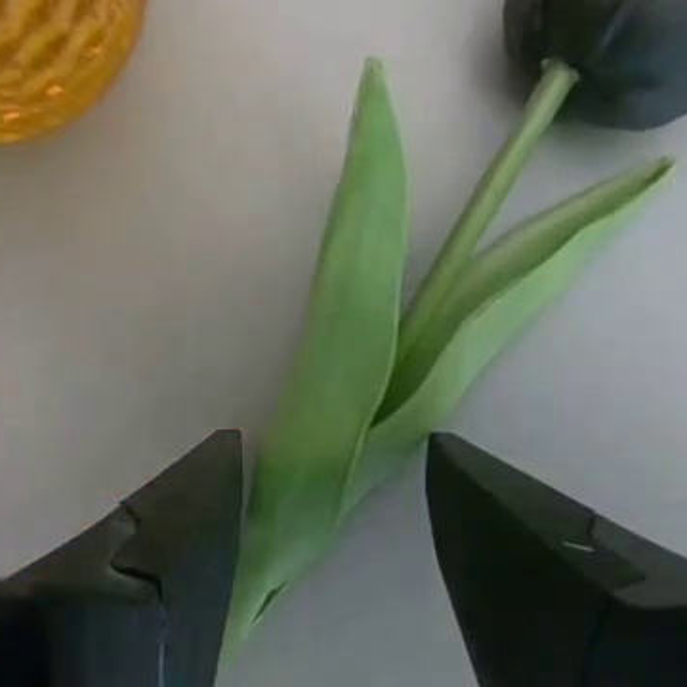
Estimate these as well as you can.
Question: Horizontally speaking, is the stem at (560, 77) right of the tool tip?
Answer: yes

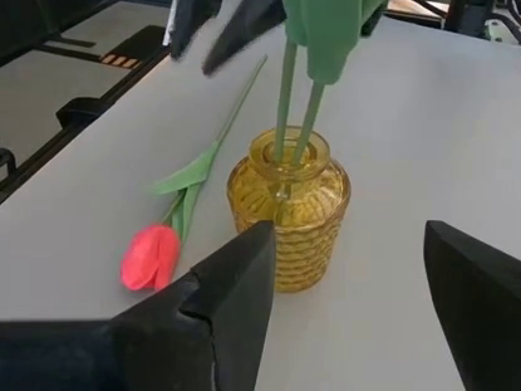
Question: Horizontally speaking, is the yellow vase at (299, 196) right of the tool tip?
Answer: no

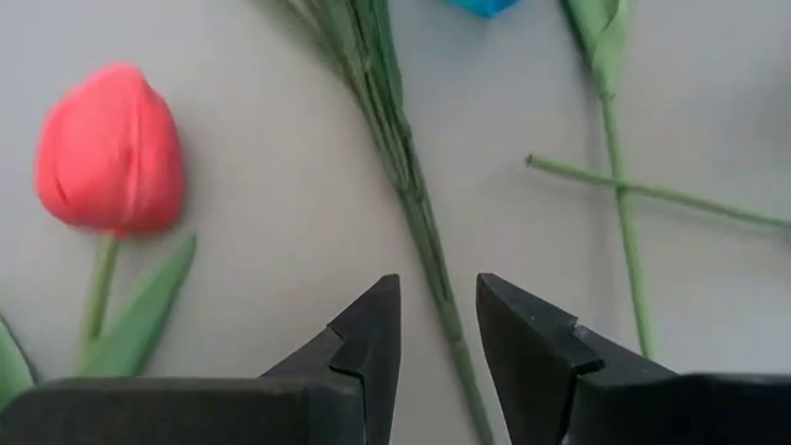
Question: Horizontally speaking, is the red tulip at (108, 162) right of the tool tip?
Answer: no

